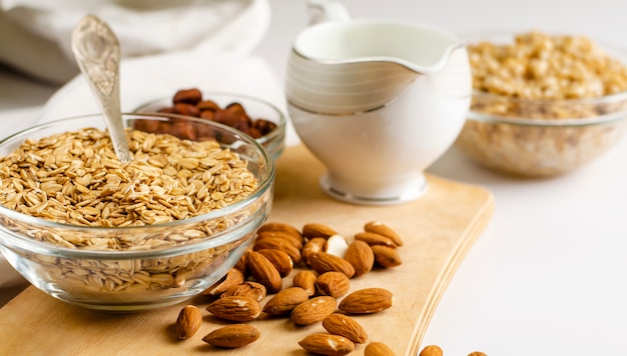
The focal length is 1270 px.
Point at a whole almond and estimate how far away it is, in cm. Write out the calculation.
Pixel: (232, 336)
Opposite edges: (202, 339), (260, 333)
Size in the image = sqrt((260 - 202)**2 + (339 - 333)**2) = 58 px
Real size ~ 2.5 cm
Depth = focal length * real size / size in the image = 1270 * 2.5 / 58 = 54.7 cm
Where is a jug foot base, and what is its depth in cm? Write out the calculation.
Pixel: (375, 200)
Opposite edges: (323, 190), (424, 194)
Size in the image = sqrt((424 - 323)**2 + (194 - 190)**2) = 101 px
Real size ~ 5.5 cm
Depth = focal length * real size / size in the image = 1270 * 5.5 / 101 = 69.2 cm
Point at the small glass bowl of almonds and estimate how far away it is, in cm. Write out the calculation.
Pixel: (228, 114)
Opposite edges: (142, 104), (284, 128)
Size in the image = sqrt((284 - 142)**2 + (128 - 104)**2) = 144 px
Real size ~ 7.9 cm
Depth = focal length * real size / size in the image = 1270 * 7.9 / 144 = 69.7 cm
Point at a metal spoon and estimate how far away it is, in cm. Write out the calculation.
Pixel: (102, 74)
Opposite edges: (87, 15), (124, 161)
Size in the image = sqrt((124 - 87)**2 + (161 - 15)**2) = 151 px
Real size ~ 7.4 cm
Depth = focal length * real size / size in the image = 1270 * 7.4 / 151 = 62.2 cm
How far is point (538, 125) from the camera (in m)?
0.70
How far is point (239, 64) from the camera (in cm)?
78.8
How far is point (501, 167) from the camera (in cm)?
73.4
